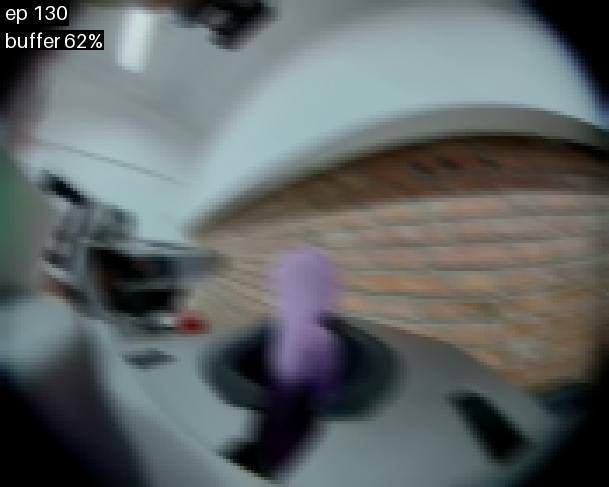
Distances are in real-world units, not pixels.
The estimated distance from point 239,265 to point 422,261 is 30.4 inches.
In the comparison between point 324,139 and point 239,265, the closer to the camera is point 324,139.
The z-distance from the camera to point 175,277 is 3.1 inches.
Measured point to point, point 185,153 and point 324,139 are 104.9 inches apart.
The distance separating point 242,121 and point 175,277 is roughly 50.0 inches.
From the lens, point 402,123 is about 8.9 inches away.
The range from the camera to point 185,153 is 65.9 inches.
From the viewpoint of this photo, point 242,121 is 33.2 inches away.
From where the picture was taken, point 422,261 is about 10.6 inches away.
